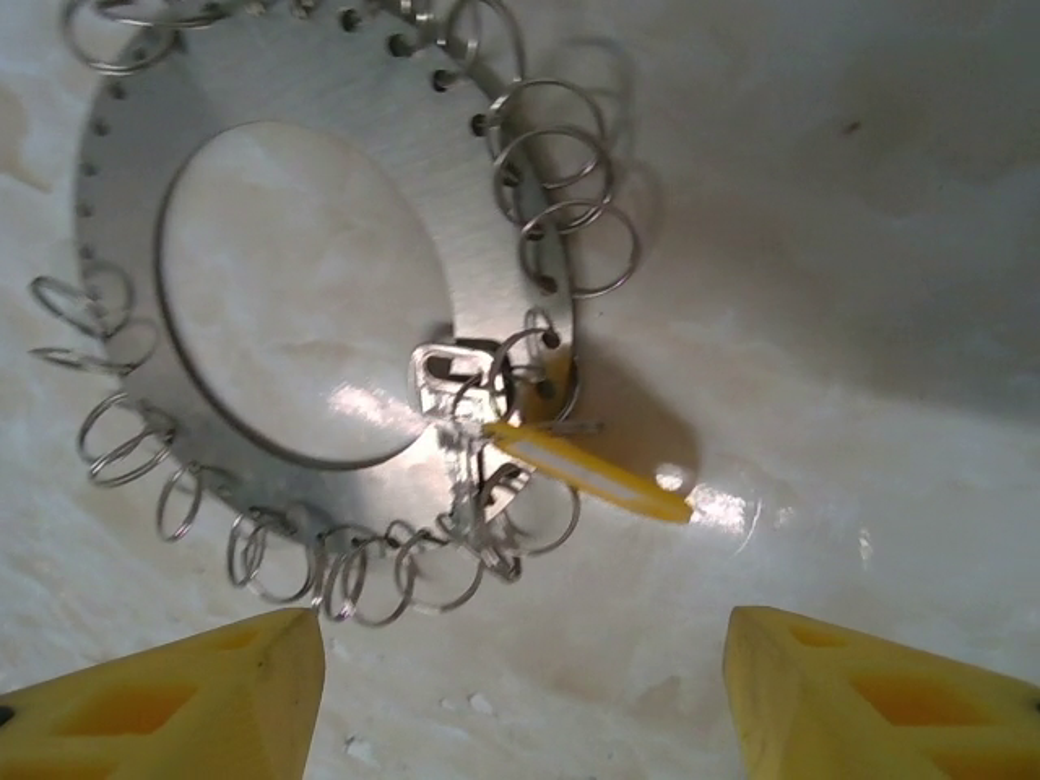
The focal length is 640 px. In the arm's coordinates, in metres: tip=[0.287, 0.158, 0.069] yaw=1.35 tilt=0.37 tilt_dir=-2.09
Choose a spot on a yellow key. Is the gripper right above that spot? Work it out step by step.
Yellow key: at (554, 455)
Spot straight below the gripper: (597, 497)
Error right in the picture ≈ -0.008 m
Error up in the picture ≈ 0.008 m
Picture right, in the arm's axes = (cos(yaw), sin(yaw)) = (cos(1.35), sin(1.35)) = (0.219, 0.976)
Picture up, in the arm's axes = (-sin(yaw), cos(yaw)) = (-0.976, 0.219)
Move = error right * picture right + error up * picture up = -0.008 * (0.219, 0.976) + 0.008 * (-0.976, 0.219) = (-0.010, -0.006) m
Goal = tip + move = (0.287, 0.158) + (-0.010, -0.006) = (0.277, 0.152) m
Length of the move = sqrt((-0.010)^2 + (-0.006)^2) = 0.012 m
Lined up (within 0.02 m)? 0.012 < 0.02, so yes
